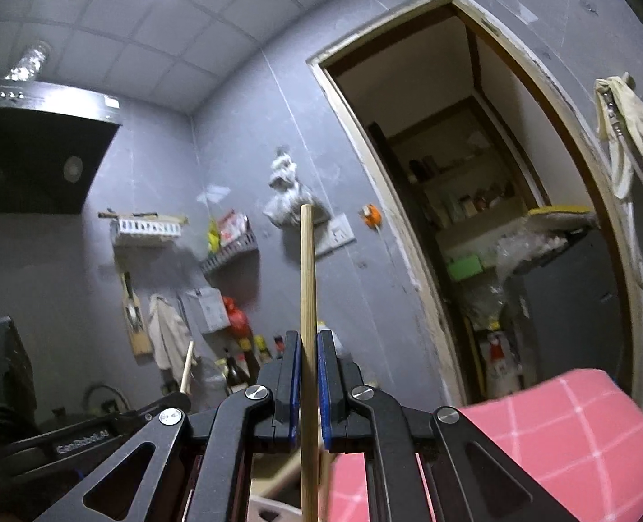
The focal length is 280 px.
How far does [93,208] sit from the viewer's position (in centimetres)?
74.4

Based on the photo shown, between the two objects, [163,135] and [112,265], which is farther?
[163,135]

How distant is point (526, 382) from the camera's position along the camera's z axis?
1224 mm

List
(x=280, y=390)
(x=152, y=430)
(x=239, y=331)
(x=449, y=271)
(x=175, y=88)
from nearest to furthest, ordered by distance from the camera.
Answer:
(x=152, y=430) < (x=280, y=390) < (x=239, y=331) < (x=175, y=88) < (x=449, y=271)

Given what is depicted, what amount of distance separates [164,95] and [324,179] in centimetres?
108.4

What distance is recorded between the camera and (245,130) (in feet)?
3.69

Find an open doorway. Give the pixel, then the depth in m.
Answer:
(487,235), 1.783 m

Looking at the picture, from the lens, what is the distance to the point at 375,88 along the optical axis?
162.6cm

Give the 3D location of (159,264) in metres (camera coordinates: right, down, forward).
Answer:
(-0.612, 0.012, 0.930)

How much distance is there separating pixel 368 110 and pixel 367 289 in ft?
5.22

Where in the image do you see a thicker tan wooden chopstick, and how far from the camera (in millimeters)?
[307,272], 137 millimeters

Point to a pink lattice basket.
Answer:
(568, 435)

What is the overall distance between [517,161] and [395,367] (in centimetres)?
170.9

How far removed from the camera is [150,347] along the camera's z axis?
0.76 m

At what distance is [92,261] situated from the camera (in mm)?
694

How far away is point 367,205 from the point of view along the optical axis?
2.729ft

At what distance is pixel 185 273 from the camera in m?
1.02

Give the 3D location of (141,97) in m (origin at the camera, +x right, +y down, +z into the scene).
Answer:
(-0.946, -0.895, 1.069)

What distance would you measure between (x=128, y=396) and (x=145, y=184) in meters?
0.84

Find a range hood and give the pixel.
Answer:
(22, 145)

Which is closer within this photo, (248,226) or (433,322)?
(433,322)
